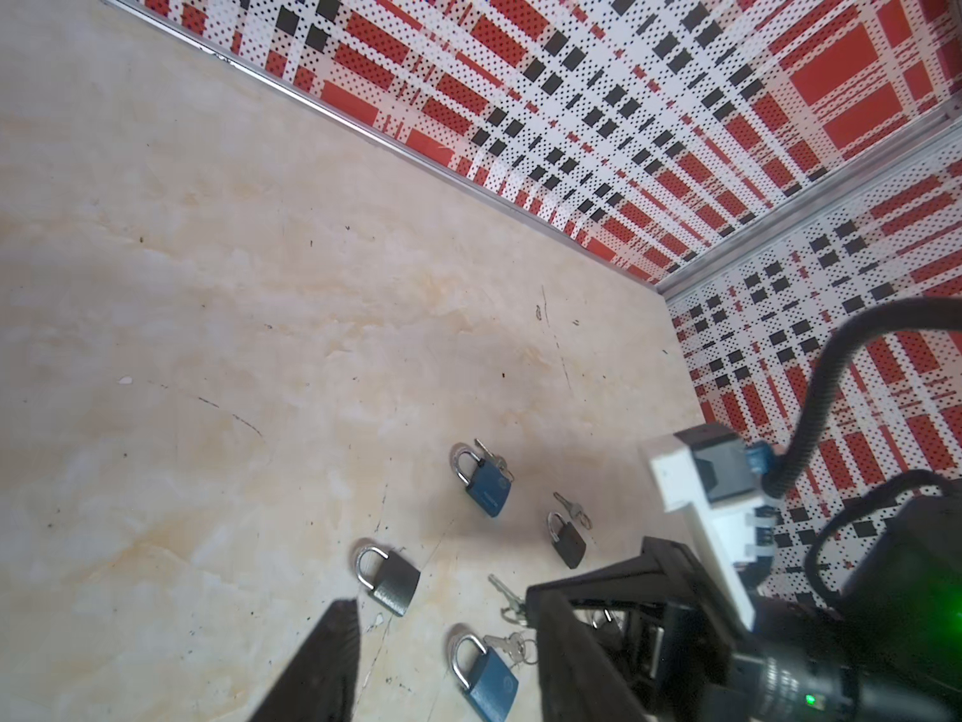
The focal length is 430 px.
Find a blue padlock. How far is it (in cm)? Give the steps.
Location: (487, 487)
Endpoints: (456, 444), (506, 498)
Apparent span = √((506 - 456)² + (498 - 444)²) = 74 px
Physical span ≈ 6.4 cm
Distance = focal length × physical span / apparent span = 430 × 6.4 / 74 = 37.2 cm
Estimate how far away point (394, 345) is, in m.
0.40
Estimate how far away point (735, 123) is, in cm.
58.5
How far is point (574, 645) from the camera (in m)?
0.08
